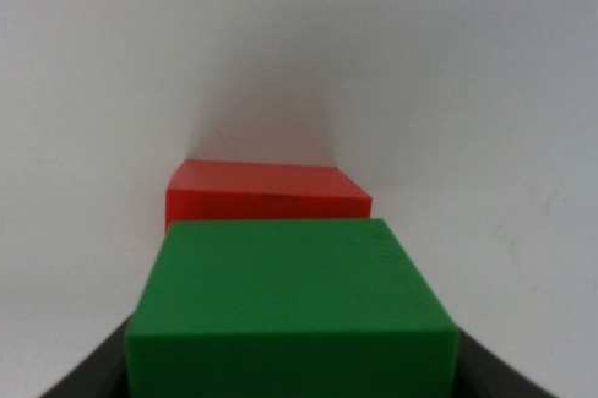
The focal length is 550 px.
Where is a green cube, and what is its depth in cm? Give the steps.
Pixel: (293, 331)
Edge pixels: (127, 331), (456, 328)
Span in the image = sqrt((456 - 127)**2 + (331 - 328)**2) = 329 px
Physical span ~ 5.0 cm
Distance = focal length * physical span / span in the image = 550 * 5.0 / 329 = 8.4 cm
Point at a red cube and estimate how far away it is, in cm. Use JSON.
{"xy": [217, 190], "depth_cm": 13.5}
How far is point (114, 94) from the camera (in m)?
0.172
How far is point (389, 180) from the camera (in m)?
0.185
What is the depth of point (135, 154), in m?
0.176
